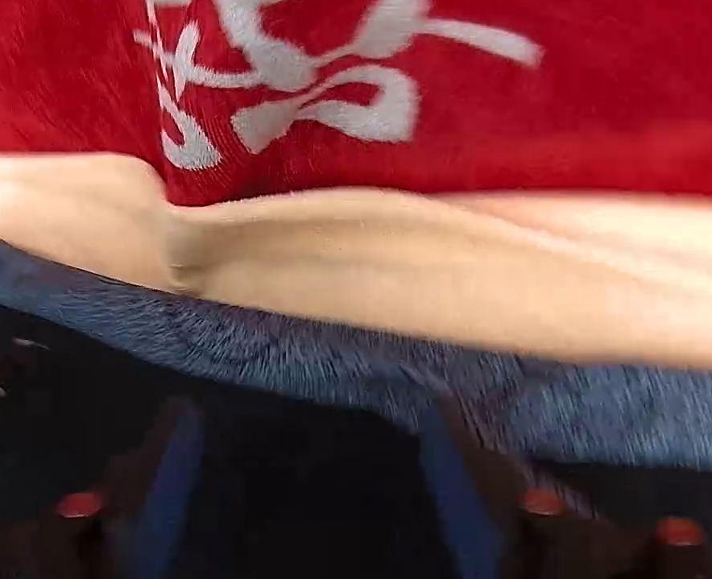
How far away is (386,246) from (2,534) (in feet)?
0.472

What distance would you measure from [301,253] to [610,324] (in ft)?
0.374

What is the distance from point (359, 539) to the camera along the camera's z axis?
0.141m

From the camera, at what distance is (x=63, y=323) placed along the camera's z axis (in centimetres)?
20.9

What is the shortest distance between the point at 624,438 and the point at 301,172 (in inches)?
5.52

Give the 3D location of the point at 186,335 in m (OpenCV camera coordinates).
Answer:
(-0.065, 0.018, 0.180)

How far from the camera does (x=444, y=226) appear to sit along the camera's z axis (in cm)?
16.3

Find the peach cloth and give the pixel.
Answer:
(483,257)

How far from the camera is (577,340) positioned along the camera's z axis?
15.2 cm

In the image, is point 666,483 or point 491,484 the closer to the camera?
point 491,484

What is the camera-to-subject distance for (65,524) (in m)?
0.064

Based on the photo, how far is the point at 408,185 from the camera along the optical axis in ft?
0.536

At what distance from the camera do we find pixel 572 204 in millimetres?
147

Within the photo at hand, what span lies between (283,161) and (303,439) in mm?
97

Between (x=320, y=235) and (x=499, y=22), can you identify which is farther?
(x=320, y=235)

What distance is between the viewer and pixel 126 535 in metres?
0.067

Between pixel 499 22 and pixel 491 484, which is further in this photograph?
pixel 499 22

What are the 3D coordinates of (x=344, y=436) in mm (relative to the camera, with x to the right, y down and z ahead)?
(-3, 48, 155)
